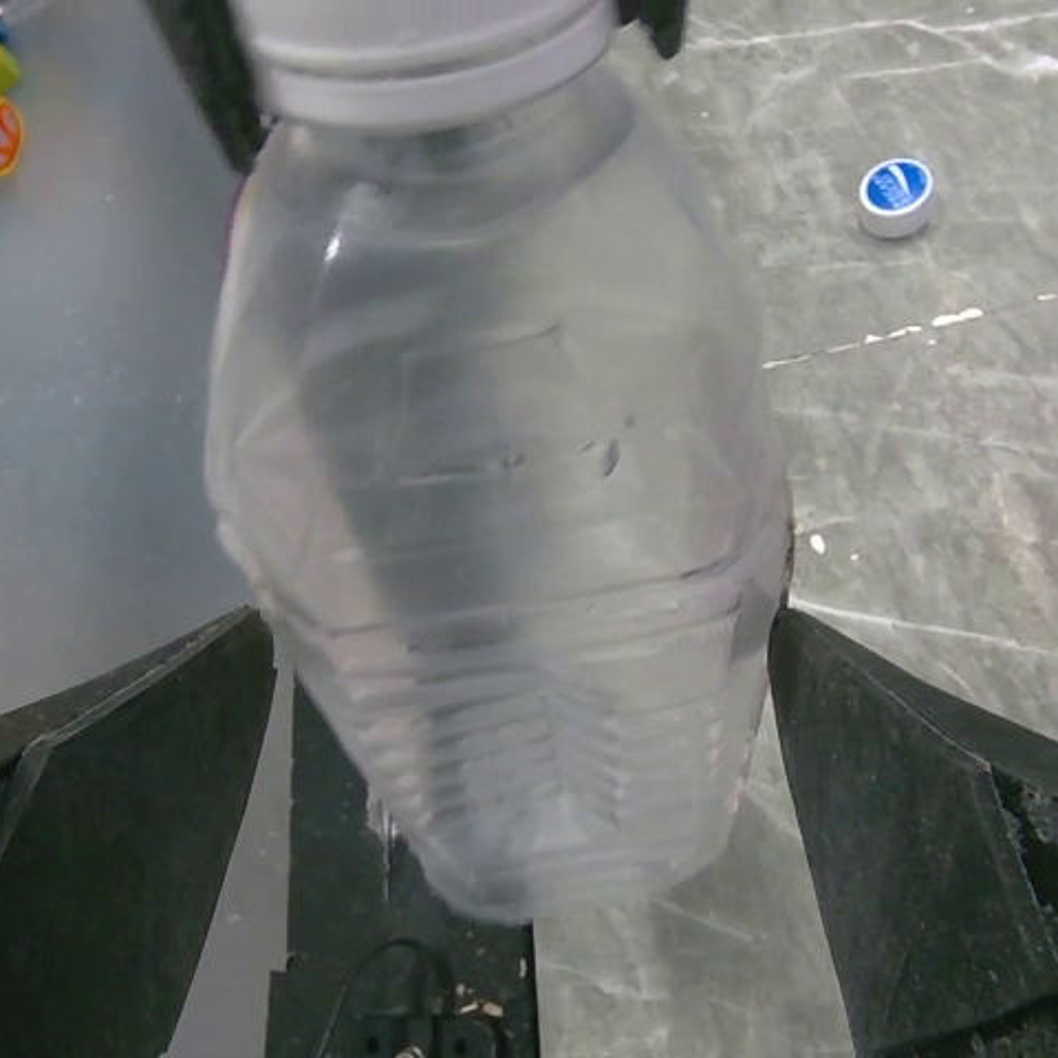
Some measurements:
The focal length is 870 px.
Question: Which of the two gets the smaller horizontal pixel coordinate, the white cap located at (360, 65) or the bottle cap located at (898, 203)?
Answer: The white cap.

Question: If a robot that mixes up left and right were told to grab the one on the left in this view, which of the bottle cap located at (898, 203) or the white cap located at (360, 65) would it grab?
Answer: The bottle cap.

